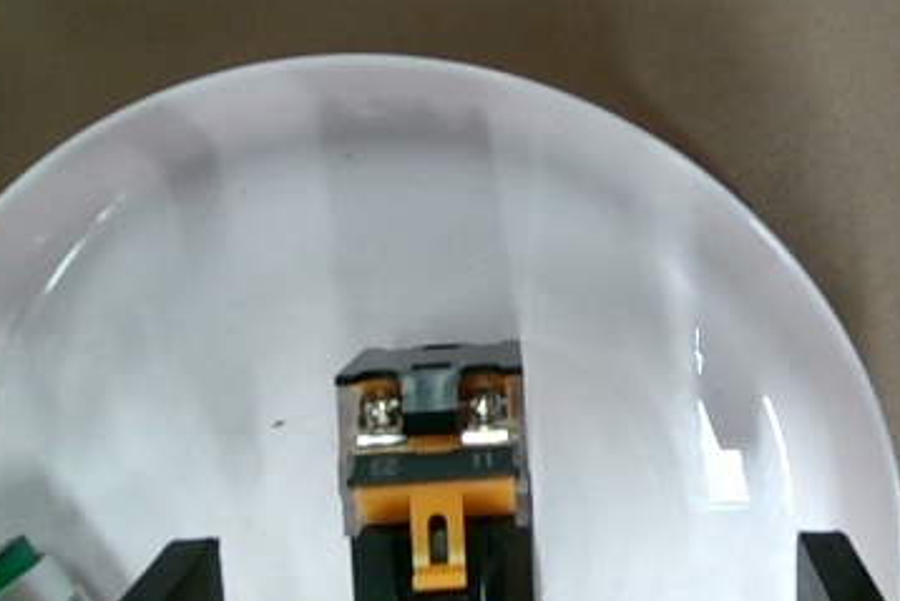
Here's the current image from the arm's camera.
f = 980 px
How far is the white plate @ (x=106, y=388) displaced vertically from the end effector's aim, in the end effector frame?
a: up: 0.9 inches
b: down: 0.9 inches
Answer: a
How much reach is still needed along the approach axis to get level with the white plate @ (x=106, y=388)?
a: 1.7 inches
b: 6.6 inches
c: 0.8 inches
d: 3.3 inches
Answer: c
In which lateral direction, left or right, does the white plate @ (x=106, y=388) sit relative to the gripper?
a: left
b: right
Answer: a
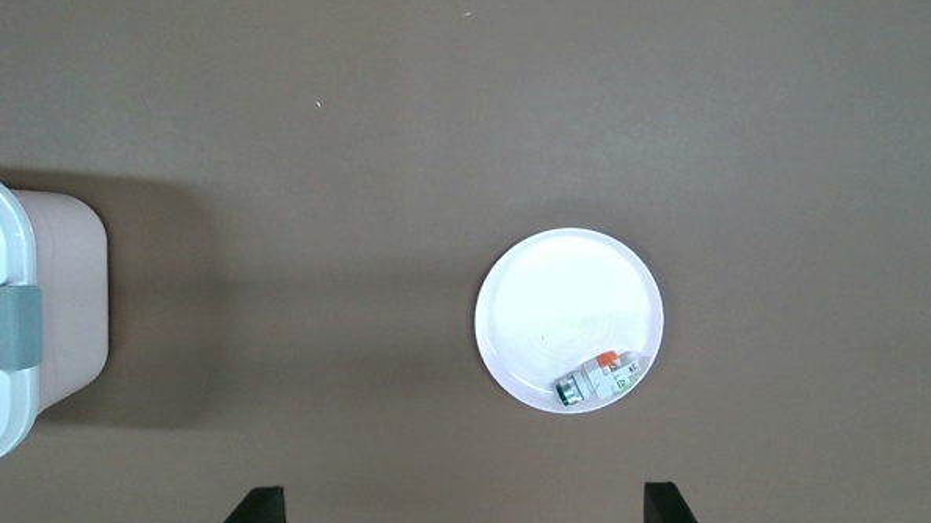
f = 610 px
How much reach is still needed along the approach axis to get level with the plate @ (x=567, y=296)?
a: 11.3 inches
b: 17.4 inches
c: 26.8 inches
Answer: b
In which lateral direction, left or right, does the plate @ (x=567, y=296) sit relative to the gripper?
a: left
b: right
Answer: b
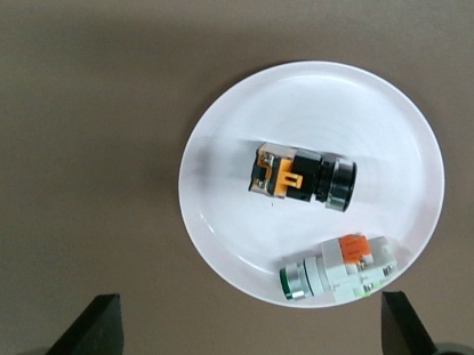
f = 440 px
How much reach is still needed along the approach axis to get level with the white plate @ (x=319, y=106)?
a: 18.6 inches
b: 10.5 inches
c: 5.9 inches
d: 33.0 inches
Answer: c
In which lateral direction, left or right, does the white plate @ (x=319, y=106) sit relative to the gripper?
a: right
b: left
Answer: a
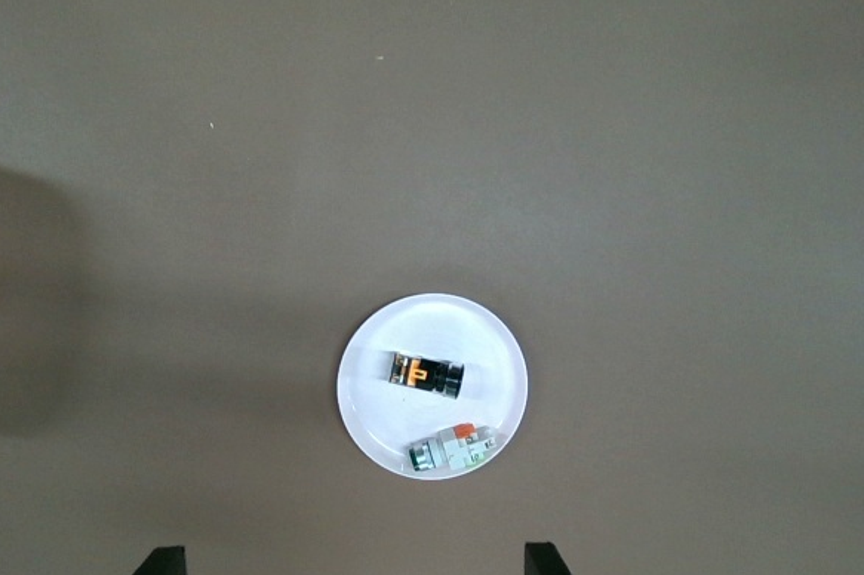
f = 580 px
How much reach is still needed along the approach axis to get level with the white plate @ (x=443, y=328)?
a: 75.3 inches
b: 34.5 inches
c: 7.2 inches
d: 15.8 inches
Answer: d
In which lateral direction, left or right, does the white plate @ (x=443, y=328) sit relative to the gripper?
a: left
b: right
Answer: b
